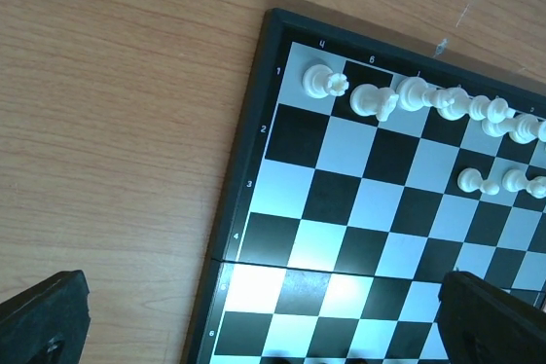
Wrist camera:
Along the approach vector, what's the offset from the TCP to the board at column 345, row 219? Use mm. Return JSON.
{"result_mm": 125}
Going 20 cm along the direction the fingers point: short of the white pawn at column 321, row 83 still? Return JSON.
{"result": false}
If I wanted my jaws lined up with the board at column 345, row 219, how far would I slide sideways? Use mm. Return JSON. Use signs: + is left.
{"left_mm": -51}
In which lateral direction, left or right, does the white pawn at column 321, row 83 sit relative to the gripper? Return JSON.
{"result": "right"}
